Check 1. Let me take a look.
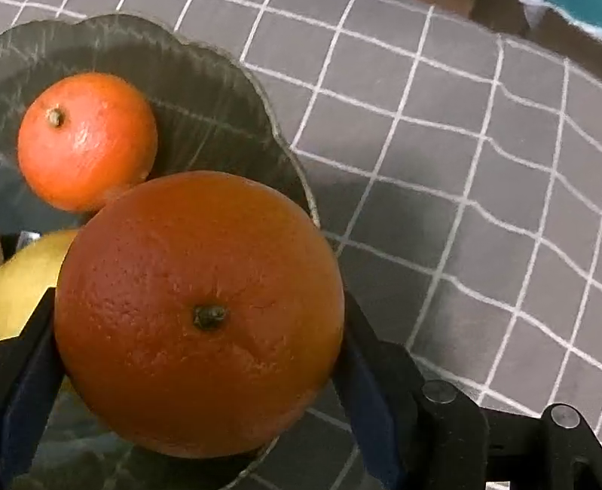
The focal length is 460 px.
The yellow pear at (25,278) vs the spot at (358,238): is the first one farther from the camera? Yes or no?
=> no
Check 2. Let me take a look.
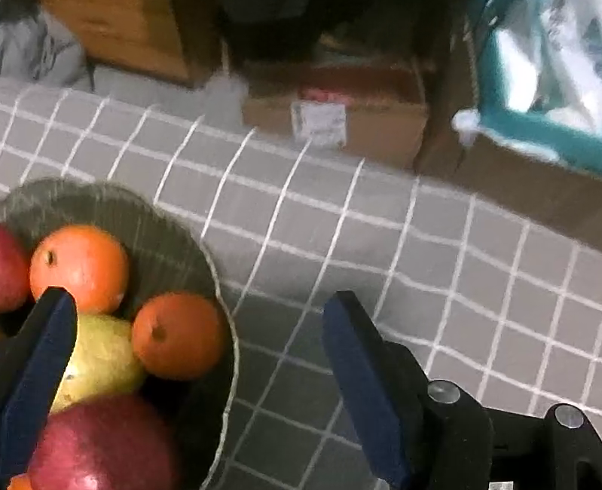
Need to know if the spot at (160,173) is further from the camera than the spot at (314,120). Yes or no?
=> no
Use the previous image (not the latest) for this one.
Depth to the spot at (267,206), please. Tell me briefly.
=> Depth: 95 millimeters.
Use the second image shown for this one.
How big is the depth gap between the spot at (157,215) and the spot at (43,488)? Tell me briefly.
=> Estimated 111 millimeters.
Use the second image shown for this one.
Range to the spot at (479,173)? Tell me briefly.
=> Roughly 458 millimeters.
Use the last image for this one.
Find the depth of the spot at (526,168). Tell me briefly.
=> Somewhere near 425 millimeters.
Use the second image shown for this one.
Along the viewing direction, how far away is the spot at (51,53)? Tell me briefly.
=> Somewhere near 738 millimeters.
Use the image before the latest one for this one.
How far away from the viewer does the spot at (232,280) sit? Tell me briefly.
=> 83 millimeters.
